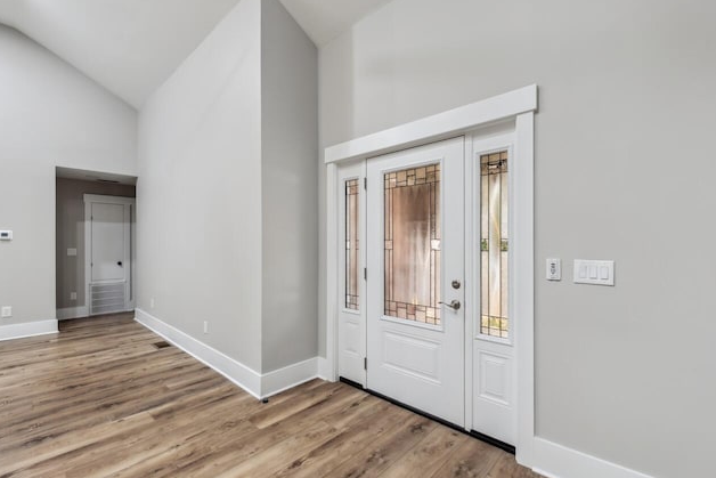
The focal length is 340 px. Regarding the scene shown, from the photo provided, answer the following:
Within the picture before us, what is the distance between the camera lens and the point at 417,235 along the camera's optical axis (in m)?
2.68

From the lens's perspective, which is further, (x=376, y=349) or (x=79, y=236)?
(x=79, y=236)

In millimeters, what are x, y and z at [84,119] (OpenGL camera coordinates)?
(-4215, 1849, -5253)

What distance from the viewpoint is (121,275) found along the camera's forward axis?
6510 mm

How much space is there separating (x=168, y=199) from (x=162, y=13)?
7.30 feet

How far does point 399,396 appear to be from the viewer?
2.78 m

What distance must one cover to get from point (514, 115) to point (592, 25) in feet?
1.80

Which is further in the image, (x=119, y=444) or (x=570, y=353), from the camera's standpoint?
(x=119, y=444)

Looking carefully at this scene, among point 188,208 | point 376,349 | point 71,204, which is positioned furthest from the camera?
point 71,204

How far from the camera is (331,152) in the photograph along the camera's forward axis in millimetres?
3203

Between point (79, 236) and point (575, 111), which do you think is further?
point (79, 236)

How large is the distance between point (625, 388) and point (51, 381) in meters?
4.64

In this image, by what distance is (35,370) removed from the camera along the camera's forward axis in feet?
11.8

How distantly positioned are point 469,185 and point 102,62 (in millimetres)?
5479

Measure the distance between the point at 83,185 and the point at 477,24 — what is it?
685 centimetres

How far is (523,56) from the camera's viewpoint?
2.04m

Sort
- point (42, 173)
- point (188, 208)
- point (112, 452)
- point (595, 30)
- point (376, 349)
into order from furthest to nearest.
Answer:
point (42, 173), point (188, 208), point (376, 349), point (112, 452), point (595, 30)

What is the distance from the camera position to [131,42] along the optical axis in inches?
168

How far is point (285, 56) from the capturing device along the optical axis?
3123mm

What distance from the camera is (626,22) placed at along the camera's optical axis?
171 centimetres

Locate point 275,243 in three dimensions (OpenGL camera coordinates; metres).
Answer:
(-0.75, -0.04, -3.07)

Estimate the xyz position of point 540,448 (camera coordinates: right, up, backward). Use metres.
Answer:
(1.06, -1.21, -1.96)

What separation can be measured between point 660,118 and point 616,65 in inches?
13.9
